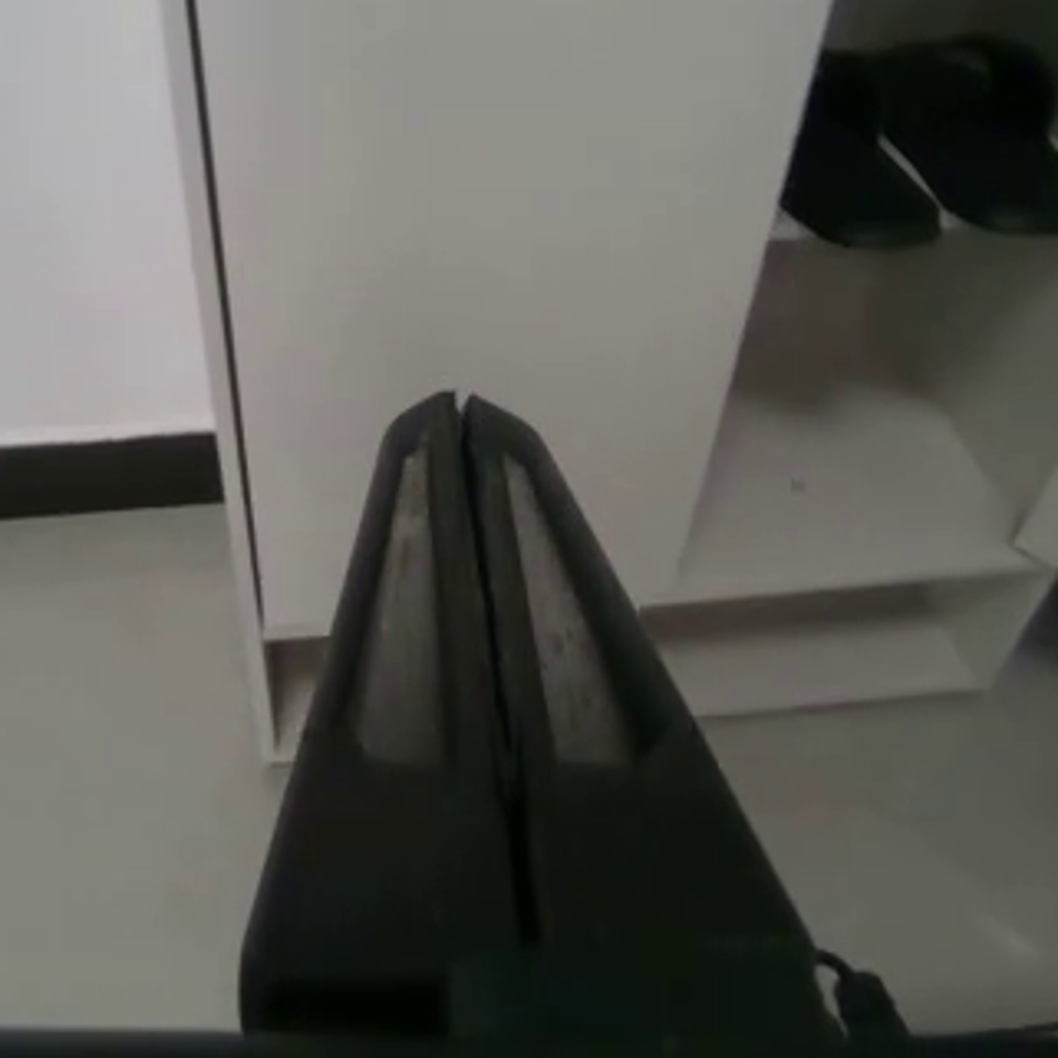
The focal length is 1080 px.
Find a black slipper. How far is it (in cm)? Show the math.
Location: (964, 87)
Opposite edges: (910, 162), (1049, 121)
Apparent size = sqrt((1049 - 910)^2 + (162 - 121)^2) = 145 px
Real size ≈ 8.0 cm
Distance = focal length * real size / apparent size = 1080 * 8.0 / 145 = 59.6 cm
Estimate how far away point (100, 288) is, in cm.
72.5
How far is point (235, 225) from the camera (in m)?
0.41
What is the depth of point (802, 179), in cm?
54.2
